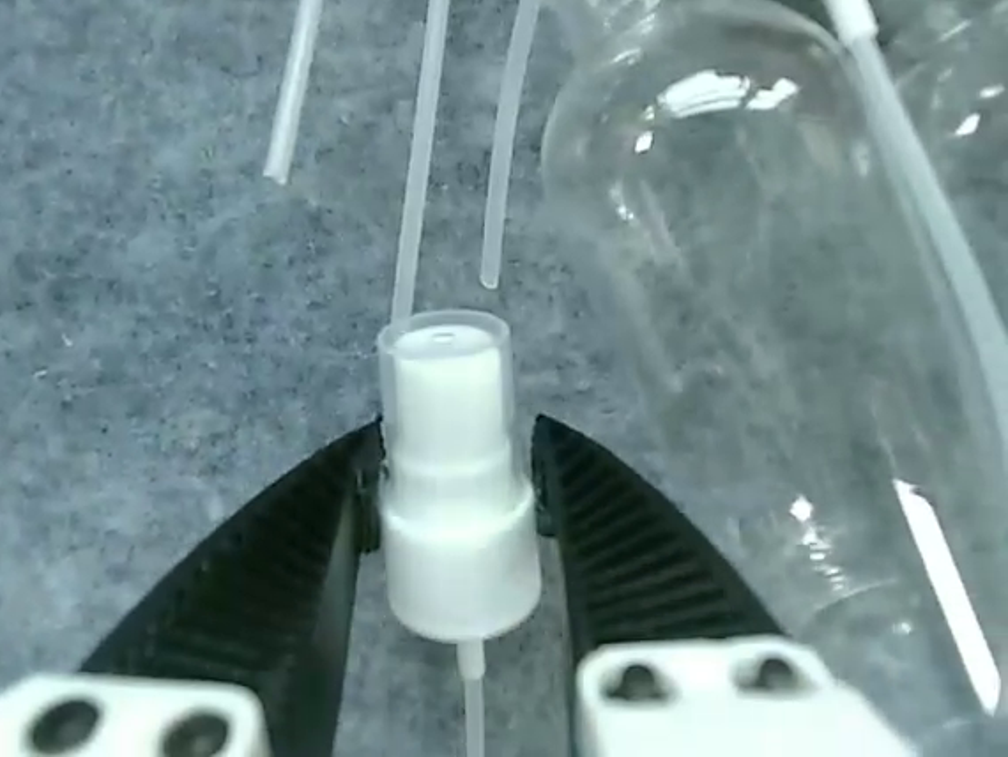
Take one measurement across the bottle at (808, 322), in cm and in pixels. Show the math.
Physical span ~ 4.8 cm
Edge pixels: (644, 397), (932, 266)
Span in the image = sqrt((932 - 644)**2 + (397 - 266)**2) = 316 px
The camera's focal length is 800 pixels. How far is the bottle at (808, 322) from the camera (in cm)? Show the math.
Distance = focal length * physical span / span in the image = 800 * 4.8 / 316 = 12.2 cm
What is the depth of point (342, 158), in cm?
13.3
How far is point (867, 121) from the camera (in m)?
0.123
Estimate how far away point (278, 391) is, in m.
0.138
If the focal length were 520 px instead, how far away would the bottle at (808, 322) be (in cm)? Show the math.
Distance = focal length * physical span / span in the image = 520 * 4.8 / 316 = 7.9 cm
